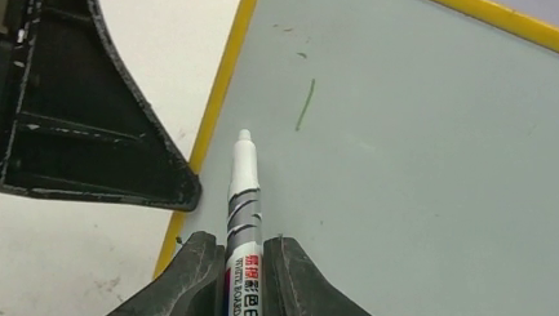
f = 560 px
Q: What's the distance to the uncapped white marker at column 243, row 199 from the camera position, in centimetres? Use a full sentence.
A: Measured from the camera, the uncapped white marker at column 243, row 199 is 15.9 centimetres away.
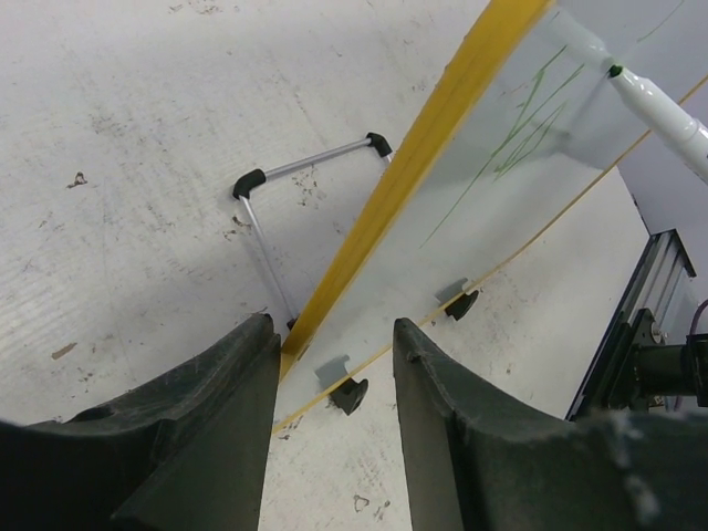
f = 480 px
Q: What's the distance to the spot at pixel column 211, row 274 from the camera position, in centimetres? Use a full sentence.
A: Measured from the camera, the spot at pixel column 211, row 274 is 29.5 centimetres away.
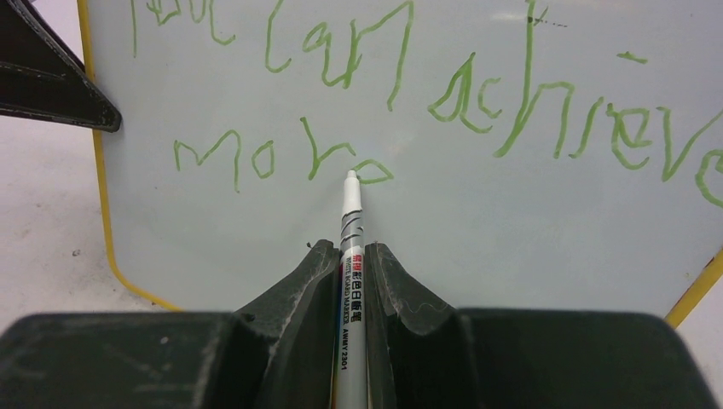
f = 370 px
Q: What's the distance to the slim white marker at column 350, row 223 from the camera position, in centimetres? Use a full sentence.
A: Measured from the camera, the slim white marker at column 350, row 223 is 15.8 centimetres away.
